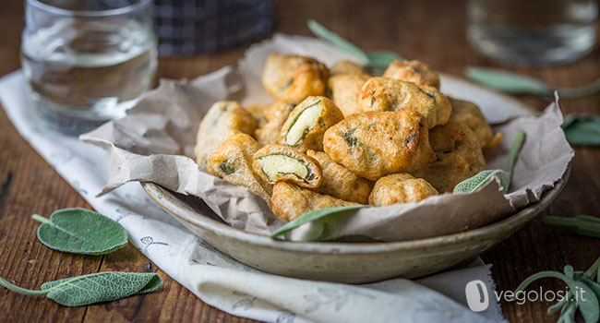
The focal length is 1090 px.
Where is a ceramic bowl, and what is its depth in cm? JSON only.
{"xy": [345, 252], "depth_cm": 54.6}
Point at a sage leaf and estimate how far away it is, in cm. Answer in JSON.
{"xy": [80, 232], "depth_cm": 64.0}
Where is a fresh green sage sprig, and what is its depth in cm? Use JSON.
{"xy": [316, 219], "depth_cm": 55.5}
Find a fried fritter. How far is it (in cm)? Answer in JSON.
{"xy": [380, 143], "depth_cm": 59.5}
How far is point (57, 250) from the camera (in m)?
0.635
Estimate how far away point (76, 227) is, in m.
0.644
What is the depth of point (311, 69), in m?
0.686
